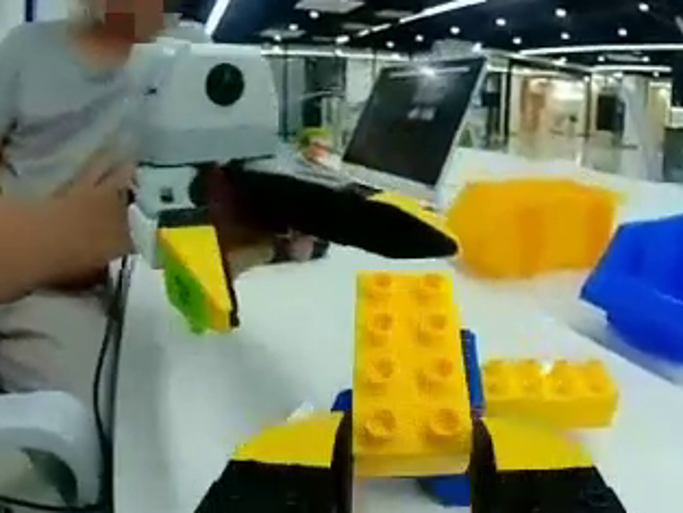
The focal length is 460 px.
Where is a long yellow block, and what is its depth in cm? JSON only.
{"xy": [407, 368], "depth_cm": 11.8}
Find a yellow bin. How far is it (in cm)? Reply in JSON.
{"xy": [531, 222], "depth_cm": 42.5}
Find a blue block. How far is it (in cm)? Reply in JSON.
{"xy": [451, 490], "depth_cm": 16.2}
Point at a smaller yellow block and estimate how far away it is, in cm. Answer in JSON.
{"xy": [549, 388], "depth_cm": 18.9}
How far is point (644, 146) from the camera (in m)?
4.356
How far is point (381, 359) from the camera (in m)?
0.118
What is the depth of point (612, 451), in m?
0.193
